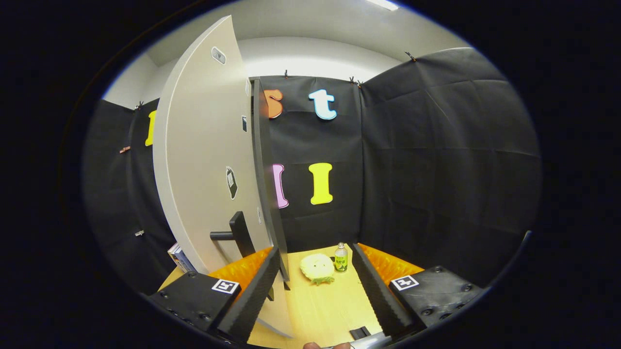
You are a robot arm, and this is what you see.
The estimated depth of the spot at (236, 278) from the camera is 7.8 cm.
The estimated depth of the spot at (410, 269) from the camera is 7.8 cm.
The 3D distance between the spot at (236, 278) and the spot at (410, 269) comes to 11.9 cm.
